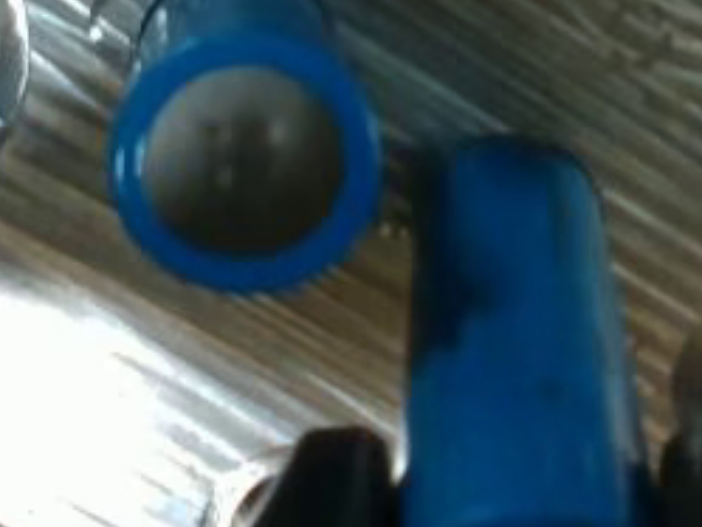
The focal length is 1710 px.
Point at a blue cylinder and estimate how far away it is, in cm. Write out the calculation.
Position in the image: (246, 142)
Edges: (114, 126), (373, 126)
Apparent size = 373 − 114 = 259 px
Real size ≈ 1.7 cm
Depth = focal length × real size ÷ apparent size = 1710 × 1.7 ÷ 259 = 11.2 cm
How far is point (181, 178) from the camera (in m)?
0.11
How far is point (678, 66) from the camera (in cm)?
16.2
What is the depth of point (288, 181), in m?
0.12
